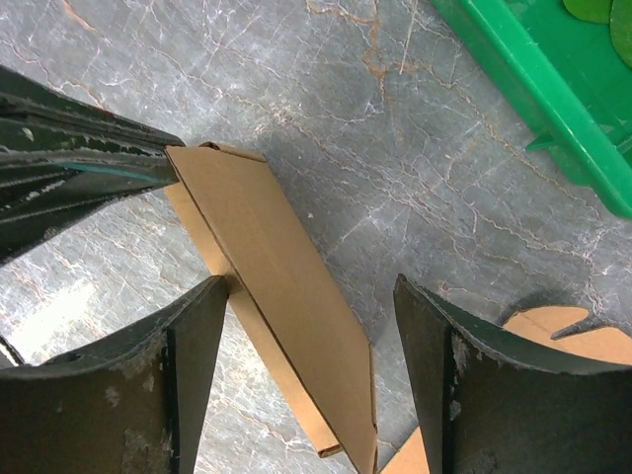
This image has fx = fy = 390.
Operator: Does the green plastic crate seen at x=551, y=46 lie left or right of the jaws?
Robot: right
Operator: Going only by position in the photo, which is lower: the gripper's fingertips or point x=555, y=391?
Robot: point x=555, y=391
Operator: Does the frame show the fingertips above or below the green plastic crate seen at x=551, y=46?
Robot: below
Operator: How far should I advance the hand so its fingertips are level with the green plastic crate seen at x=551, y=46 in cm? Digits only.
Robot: 11.9
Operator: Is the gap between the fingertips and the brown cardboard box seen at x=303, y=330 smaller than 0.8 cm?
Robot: no
